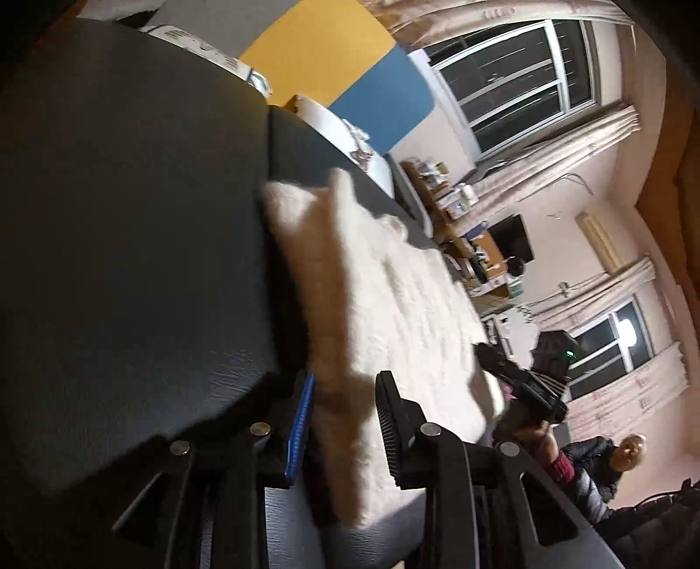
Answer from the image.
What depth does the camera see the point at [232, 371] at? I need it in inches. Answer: I'd say 4.3 inches.
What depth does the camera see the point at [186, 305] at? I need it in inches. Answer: I'd say 4.0 inches.
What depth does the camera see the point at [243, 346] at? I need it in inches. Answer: I'd say 4.7 inches.
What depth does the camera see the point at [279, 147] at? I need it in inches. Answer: I'd say 9.6 inches.
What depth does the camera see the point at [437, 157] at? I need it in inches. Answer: I'd say 58.4 inches.
